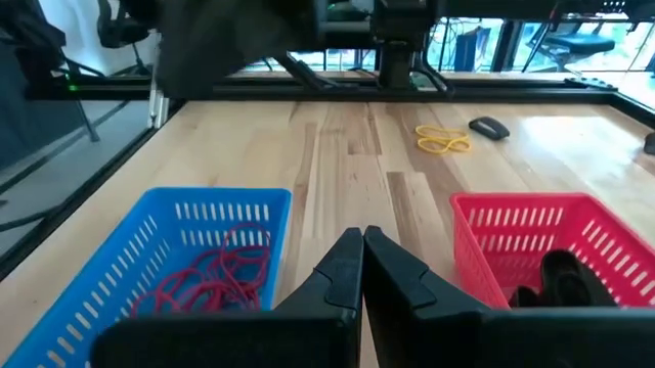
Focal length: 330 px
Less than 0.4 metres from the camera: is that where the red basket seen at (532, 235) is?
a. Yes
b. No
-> a. Yes
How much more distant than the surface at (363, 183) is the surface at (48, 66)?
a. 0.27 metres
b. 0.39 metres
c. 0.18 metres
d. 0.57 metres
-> c. 0.18 metres
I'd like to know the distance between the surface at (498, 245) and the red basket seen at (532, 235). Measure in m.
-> 0.03 metres
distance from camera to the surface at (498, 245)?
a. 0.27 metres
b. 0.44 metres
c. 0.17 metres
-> a. 0.27 metres
